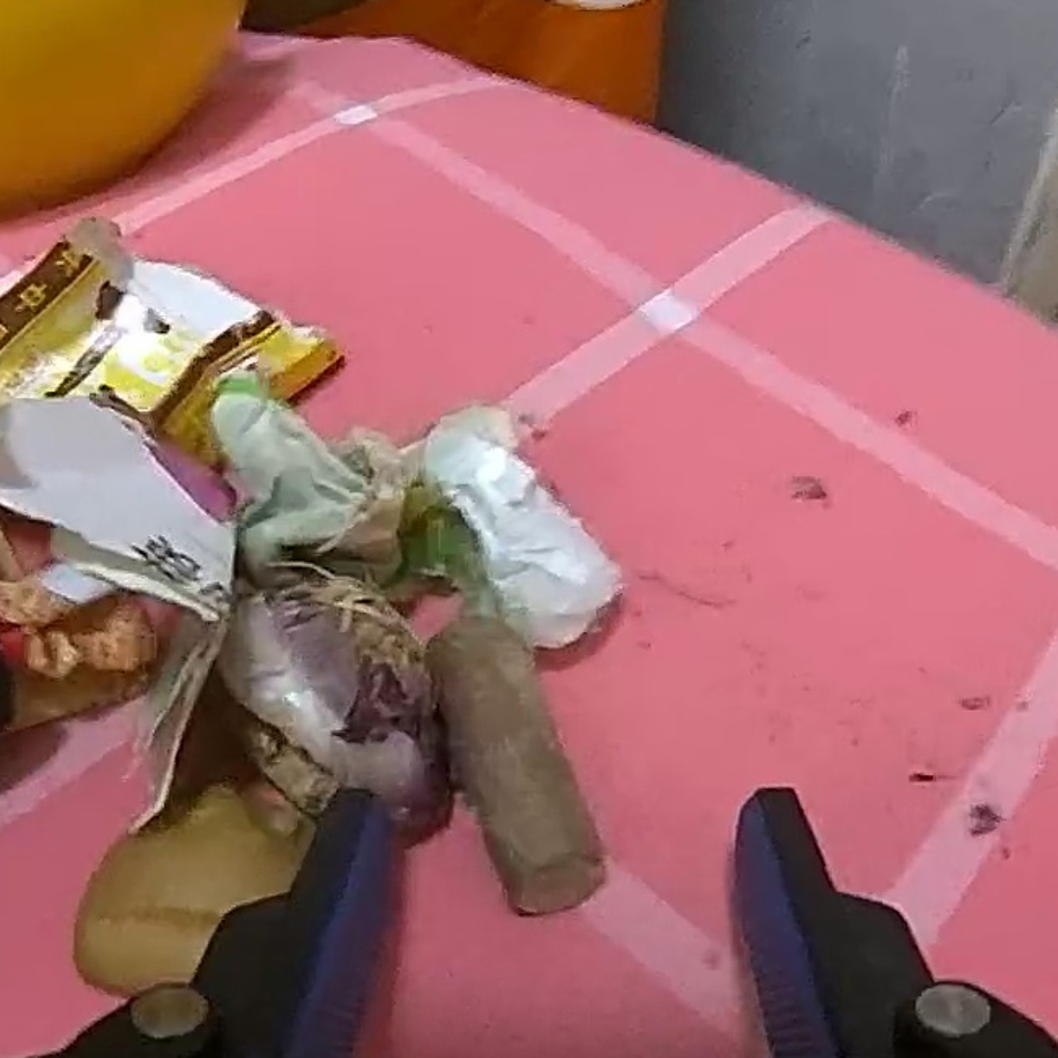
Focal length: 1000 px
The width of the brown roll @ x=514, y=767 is 1.5cm.
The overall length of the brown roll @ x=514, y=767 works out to 4.2cm.
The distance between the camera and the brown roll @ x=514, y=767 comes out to 12.5cm.
